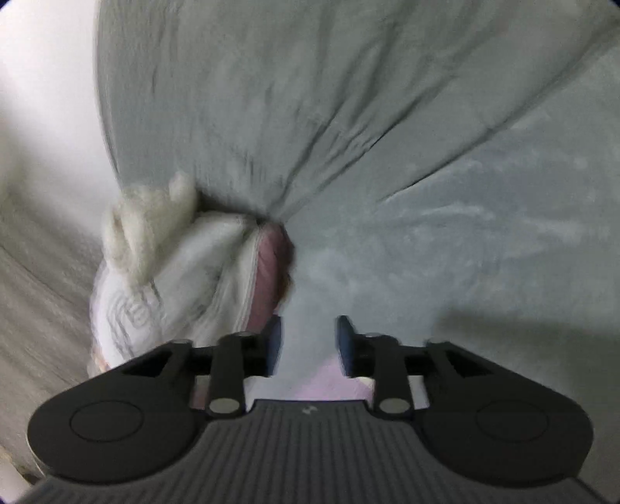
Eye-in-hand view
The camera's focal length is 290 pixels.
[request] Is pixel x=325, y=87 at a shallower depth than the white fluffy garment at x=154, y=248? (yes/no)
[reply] yes
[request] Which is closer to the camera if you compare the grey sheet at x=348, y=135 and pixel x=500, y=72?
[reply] pixel x=500, y=72
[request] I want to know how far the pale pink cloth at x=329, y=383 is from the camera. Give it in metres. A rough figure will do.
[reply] 0.27 m
